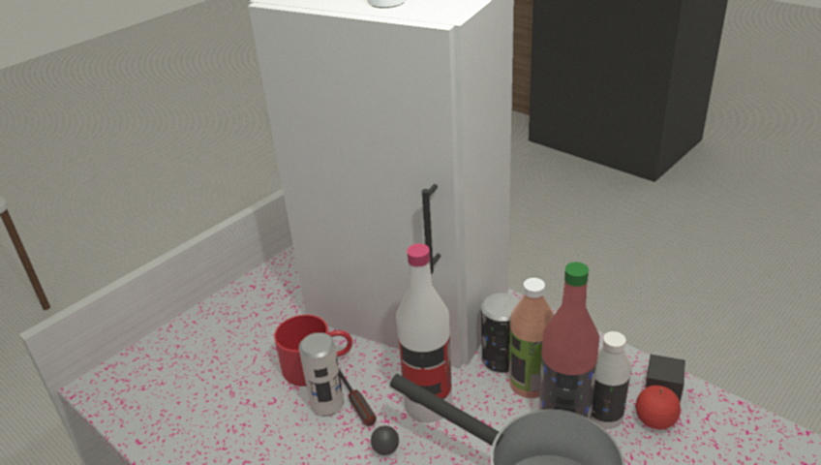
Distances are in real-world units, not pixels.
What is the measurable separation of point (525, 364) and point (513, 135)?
2581mm

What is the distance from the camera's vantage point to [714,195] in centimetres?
305.4

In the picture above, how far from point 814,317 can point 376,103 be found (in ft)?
6.667

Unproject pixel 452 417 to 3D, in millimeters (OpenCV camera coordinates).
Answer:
(58, 252, 1008)

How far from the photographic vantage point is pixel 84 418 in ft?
3.888

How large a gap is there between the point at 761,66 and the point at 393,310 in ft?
11.873

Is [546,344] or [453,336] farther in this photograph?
[453,336]

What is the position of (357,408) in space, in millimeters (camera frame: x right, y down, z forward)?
(-82, 272, 1143)

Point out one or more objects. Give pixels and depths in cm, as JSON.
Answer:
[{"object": "block", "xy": [666, 373], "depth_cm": 111.6}, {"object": "can", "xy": [321, 374], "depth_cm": 109.9}]

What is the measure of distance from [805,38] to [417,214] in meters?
4.173

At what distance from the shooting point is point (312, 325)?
4.091 ft

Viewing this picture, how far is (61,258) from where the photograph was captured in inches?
116.92

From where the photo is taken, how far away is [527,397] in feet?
3.807

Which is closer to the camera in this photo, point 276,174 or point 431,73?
point 431,73

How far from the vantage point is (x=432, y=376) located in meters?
1.077

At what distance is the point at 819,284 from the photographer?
2559 millimetres

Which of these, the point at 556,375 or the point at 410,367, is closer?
the point at 556,375

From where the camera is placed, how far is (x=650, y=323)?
245.2cm
